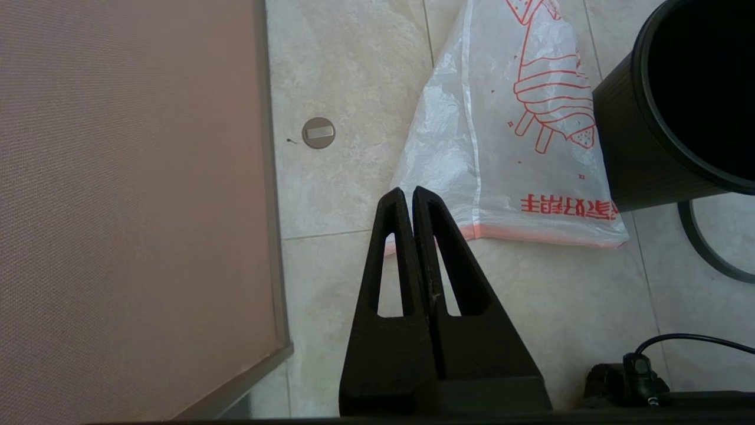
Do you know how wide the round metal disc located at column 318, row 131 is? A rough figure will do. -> 0.06 metres
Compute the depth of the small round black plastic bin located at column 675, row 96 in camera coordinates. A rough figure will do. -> 0.60 metres
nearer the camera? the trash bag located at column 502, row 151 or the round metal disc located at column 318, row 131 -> the trash bag
